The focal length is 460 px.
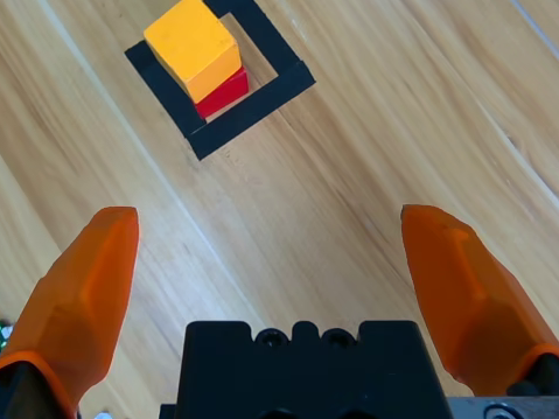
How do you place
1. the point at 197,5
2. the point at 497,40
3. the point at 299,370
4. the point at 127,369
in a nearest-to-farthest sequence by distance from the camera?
the point at 299,370
the point at 197,5
the point at 127,369
the point at 497,40

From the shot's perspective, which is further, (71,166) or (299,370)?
(71,166)

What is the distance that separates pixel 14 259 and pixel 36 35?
17.0cm

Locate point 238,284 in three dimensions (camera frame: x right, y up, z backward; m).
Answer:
(-0.029, -0.052, -0.321)

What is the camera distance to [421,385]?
7.5 cm

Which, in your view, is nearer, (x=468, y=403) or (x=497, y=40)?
(x=468, y=403)

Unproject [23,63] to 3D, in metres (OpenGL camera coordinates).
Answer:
(-0.194, 0.111, -0.331)

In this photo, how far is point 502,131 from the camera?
0.333 metres

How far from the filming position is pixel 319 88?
1.094ft

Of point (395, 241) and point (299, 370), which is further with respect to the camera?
point (395, 241)

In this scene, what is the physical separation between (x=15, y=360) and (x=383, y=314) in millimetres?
271

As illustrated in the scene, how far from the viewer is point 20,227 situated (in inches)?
12.63

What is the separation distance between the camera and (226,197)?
326 mm

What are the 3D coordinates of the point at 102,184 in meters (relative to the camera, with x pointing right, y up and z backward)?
(-0.129, 0.018, -0.325)

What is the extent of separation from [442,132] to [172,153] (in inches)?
7.69

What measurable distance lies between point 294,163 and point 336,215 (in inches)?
1.85

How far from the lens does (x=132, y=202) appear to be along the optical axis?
32.4cm

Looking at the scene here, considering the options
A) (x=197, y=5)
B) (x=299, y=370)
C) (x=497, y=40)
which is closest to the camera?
(x=299, y=370)

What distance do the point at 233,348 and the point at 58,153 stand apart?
299mm

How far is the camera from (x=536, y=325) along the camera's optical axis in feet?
0.318

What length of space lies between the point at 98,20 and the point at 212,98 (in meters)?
0.121

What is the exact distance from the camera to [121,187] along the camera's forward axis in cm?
32.5

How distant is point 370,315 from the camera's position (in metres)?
0.321
